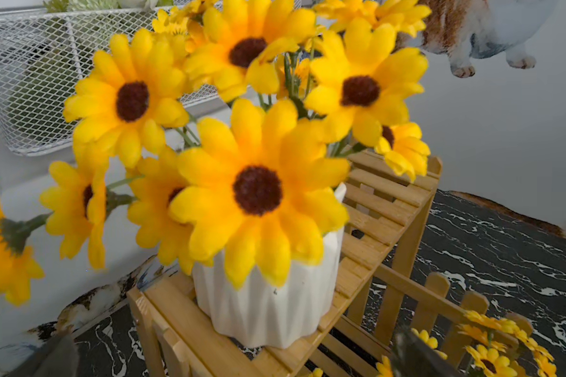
Operator: The sunflower pot seen at (263, 314), left or right of the fingertips, and how much, in cm? Answer in JSON. Use signs: + is right.
Robot: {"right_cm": 1.4}
Operator: Robot self-check: advance 9 centimetres in gripper direction; still short of the sunflower pot seen at (263, 314)? Answer in JSON.
Robot: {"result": false}
